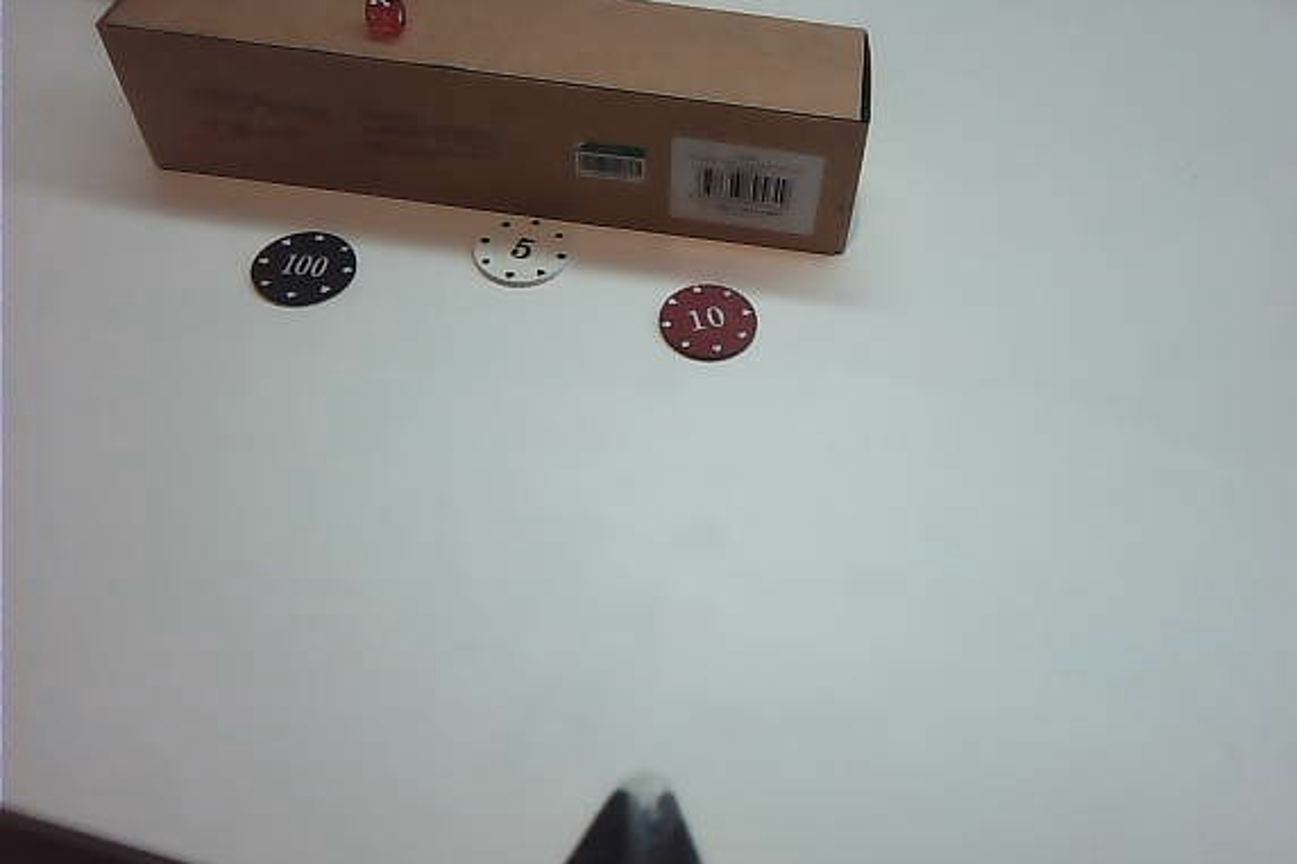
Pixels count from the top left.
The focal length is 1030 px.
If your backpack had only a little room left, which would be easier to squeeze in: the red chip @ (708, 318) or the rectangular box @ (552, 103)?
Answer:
the red chip
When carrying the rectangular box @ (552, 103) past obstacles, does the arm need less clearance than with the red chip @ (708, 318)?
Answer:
no
